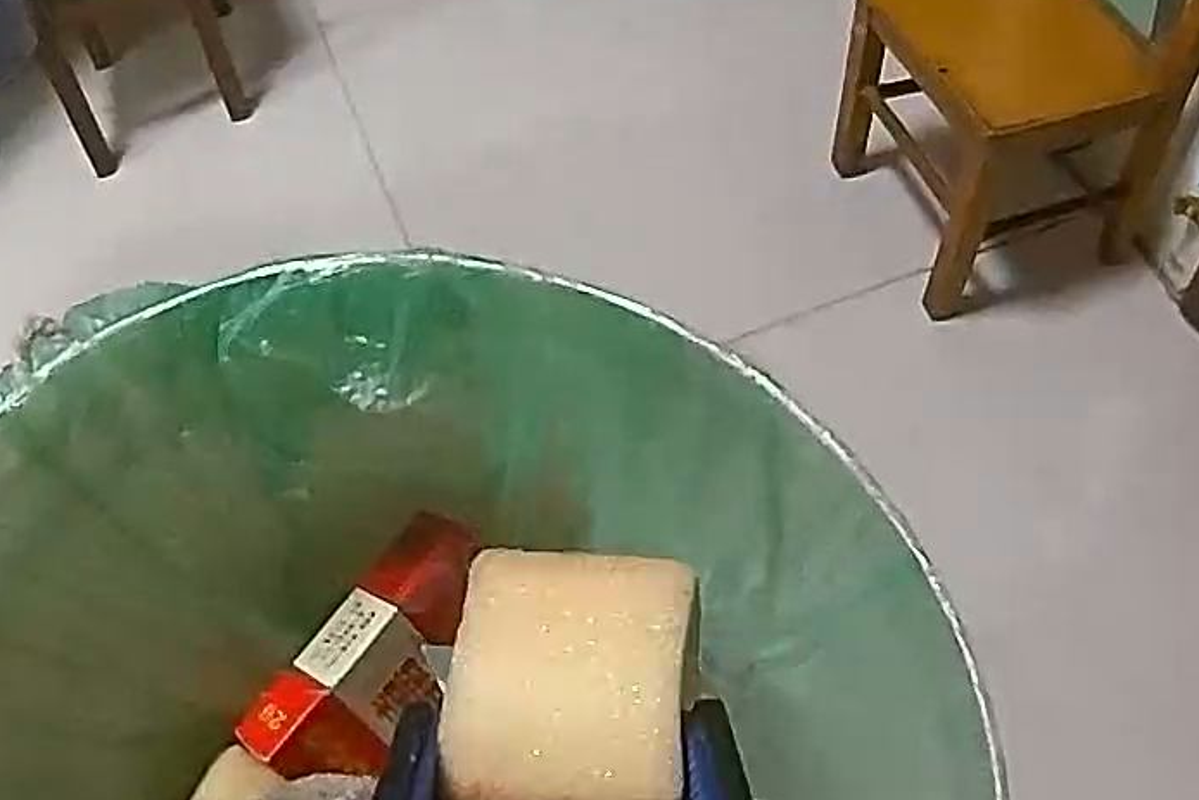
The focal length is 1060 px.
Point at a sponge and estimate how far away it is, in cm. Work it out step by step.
Pixel: (567, 685)
Edges: (450, 678), (687, 690)
Span in pixels = √((687 - 450)² + (690 - 678)²) = 237 px
Actual span ≈ 2.6 cm
Depth = focal length · actual span / span in pixels = 1060 · 2.6 / 237 = 11.6 cm
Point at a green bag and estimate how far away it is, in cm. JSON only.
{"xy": [164, 505], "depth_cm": 25.2}
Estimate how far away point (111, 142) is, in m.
1.391
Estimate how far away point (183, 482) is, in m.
0.252
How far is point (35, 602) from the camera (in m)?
0.236
